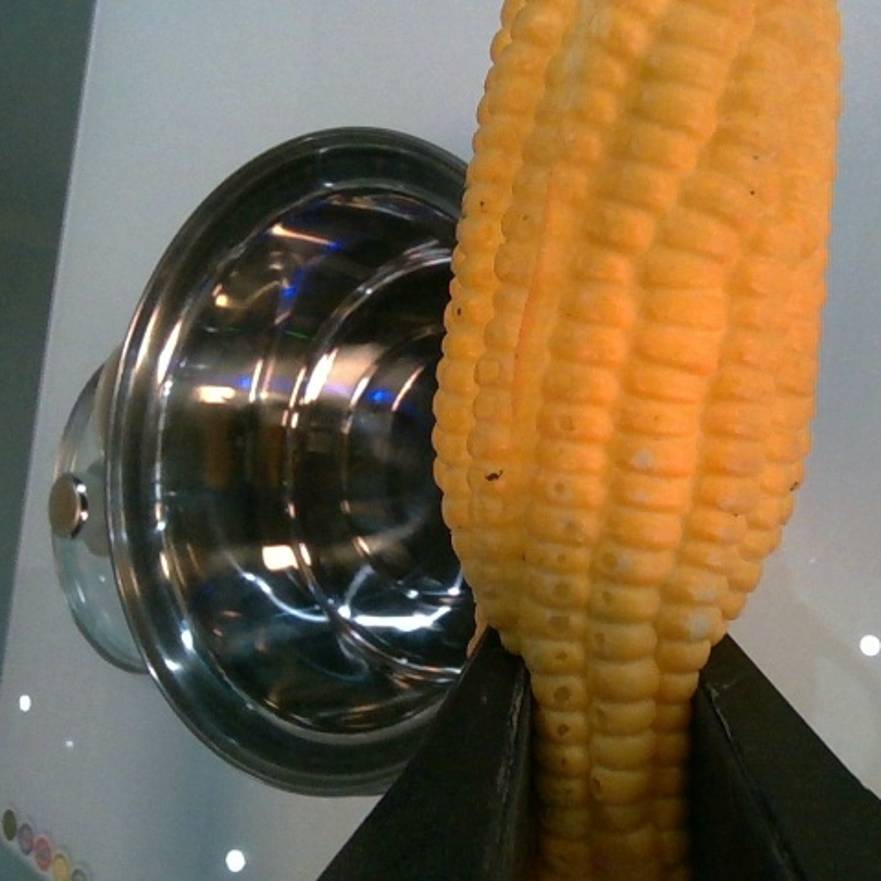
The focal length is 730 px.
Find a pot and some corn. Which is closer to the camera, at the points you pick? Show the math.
Pot: at (156, 443), depth ≈ 33.1 cm
Corn: at (632, 406), depth ≈ 7.5 cm
Depths: 7.5 < 33.1
Closer: corn
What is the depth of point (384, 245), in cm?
32.7
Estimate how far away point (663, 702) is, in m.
0.08
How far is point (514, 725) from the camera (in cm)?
6.9
